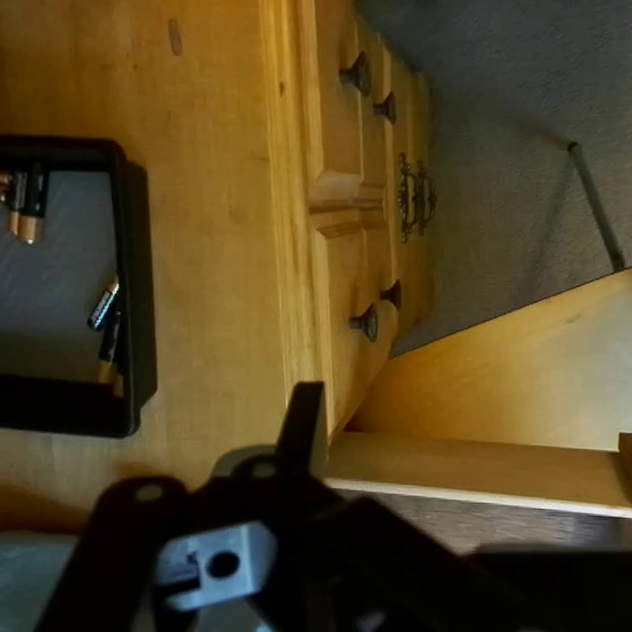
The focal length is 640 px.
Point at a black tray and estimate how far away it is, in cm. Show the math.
Pixel: (134, 262)
Endpoints: (2, 136), (8, 428)
Apparent size = sqrt((8 - 2)**2 + (428 - 136)**2) = 292 px
Physical size ~ 17.1 cm
Depth = focal length * physical size / apparent size = 640 * 17.1 / 292 = 37.5 cm
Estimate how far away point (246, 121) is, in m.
0.38
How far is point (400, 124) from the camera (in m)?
0.77
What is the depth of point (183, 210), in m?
0.40
